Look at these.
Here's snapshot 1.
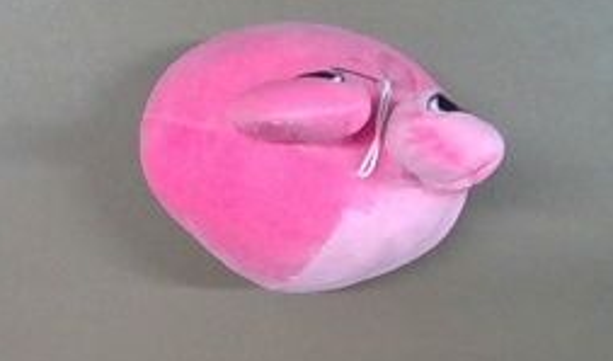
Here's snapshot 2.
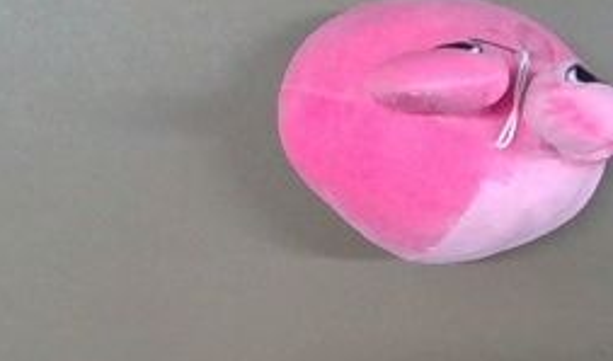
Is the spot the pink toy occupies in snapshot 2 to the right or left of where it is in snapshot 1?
right
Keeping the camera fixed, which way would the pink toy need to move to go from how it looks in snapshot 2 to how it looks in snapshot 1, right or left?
left
